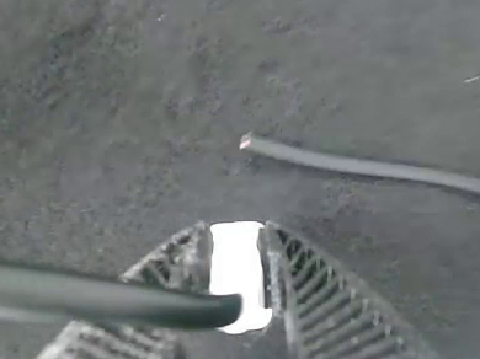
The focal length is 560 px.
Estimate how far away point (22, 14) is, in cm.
16.1
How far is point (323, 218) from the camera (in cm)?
17.2
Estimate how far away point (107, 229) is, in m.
0.163
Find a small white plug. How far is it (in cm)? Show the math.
Pixel: (239, 264)
Endpoints: (209, 280), (263, 274)
Size in the image = sqrt((263 - 209)^2 + (280 - 274)^2) = 54 px
True size ≈ 1.1 cm
Depth = focal length * true size / size in the image = 560 * 1.1 / 54 = 11.4 cm
